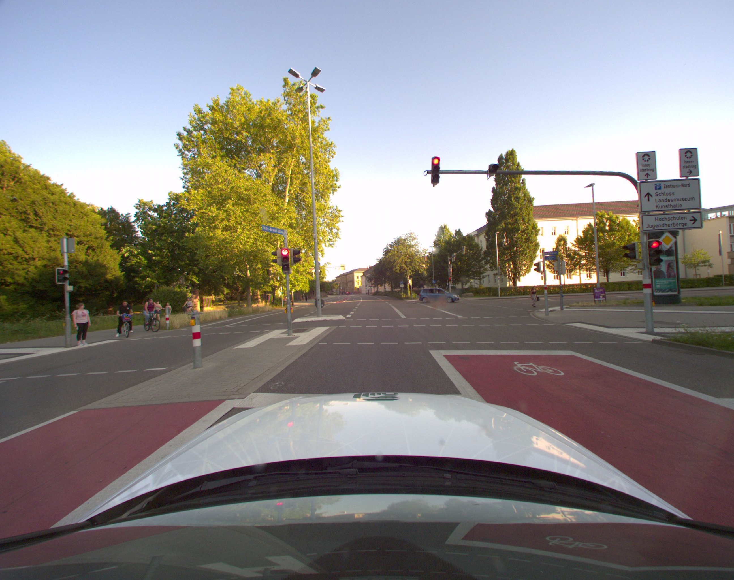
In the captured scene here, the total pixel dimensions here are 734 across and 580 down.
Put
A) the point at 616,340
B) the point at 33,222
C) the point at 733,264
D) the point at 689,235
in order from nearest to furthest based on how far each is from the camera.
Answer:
the point at 616,340 → the point at 33,222 → the point at 733,264 → the point at 689,235

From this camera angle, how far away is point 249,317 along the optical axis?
73.0 ft

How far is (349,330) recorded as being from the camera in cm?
1099

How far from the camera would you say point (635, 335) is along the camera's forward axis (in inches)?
343

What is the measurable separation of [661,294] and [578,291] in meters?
22.0

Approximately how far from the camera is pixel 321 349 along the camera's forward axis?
24.0ft

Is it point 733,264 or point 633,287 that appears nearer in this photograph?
point 633,287

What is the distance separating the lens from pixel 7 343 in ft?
41.2

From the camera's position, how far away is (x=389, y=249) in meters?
50.8

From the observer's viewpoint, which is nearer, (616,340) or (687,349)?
(687,349)

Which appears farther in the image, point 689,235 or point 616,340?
point 689,235

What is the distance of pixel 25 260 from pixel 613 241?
219ft

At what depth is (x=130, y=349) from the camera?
942 centimetres

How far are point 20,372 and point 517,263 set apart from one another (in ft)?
150

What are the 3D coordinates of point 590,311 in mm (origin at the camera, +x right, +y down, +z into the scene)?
(12249, 1312, 15421)

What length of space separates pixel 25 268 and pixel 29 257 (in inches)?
54.8

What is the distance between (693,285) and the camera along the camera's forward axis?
1368 inches

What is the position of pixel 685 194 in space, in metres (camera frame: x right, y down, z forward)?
(10.06, -2.95, 8.82)

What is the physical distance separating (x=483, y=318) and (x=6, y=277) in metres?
37.9

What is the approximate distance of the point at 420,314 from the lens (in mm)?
17176

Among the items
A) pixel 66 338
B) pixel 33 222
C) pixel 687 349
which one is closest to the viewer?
pixel 687 349

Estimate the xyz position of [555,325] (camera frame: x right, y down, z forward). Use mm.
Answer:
(7520, 1518, 11246)

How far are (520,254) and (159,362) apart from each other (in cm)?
4164
